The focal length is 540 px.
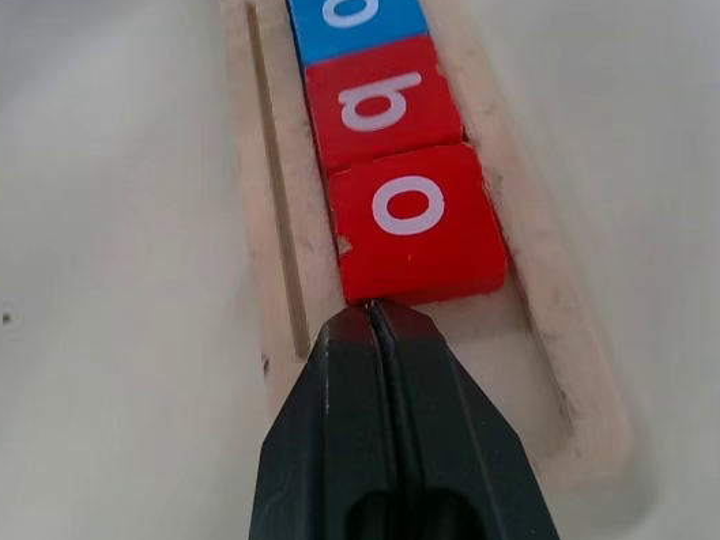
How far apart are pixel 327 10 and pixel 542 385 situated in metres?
0.10

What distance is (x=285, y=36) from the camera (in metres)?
0.14

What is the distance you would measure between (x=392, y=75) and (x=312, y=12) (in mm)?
32

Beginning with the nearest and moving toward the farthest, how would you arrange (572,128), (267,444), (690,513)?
(267,444)
(690,513)
(572,128)

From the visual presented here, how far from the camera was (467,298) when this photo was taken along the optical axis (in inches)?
4.16

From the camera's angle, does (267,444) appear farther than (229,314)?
No

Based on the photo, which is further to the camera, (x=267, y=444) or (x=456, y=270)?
(x=456, y=270)

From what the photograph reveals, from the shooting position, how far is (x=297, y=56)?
0.451 feet

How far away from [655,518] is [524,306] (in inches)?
1.68

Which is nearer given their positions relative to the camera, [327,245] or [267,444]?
[267,444]

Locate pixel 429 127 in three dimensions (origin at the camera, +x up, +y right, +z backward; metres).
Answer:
(0.030, 0.015, -0.114)

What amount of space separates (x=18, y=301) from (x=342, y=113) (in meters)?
0.10

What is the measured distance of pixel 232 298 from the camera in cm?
12.6

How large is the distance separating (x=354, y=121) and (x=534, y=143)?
4.4 centimetres

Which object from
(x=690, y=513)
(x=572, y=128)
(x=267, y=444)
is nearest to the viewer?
(x=267, y=444)

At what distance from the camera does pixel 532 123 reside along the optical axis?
0.433 ft

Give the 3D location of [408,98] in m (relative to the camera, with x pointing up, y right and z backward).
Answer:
(0.038, 0.011, -0.119)

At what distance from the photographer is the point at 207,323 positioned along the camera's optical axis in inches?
4.90

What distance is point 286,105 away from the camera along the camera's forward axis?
0.432 feet

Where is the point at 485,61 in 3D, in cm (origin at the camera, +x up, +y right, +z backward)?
(5.0, 3.0, -13.1)

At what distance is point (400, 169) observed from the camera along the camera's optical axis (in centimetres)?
11.0

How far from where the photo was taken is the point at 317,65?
12.8cm
